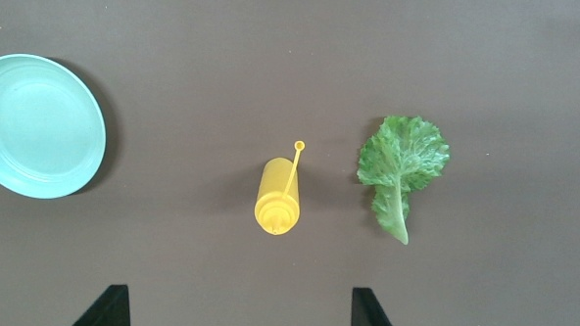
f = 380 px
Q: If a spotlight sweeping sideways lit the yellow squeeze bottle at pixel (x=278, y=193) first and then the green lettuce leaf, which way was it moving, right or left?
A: right
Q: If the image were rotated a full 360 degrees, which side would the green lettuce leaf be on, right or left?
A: right
